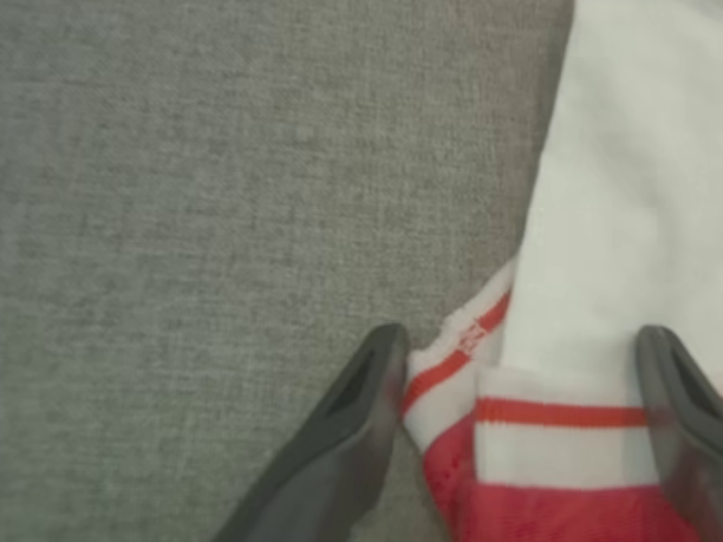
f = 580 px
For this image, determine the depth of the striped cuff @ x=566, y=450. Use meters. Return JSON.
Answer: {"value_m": 0.09}
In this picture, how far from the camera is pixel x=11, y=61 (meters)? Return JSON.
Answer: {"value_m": 0.13}
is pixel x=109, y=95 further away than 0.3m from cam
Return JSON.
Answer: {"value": false}
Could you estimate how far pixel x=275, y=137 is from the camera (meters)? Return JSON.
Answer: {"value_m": 0.12}
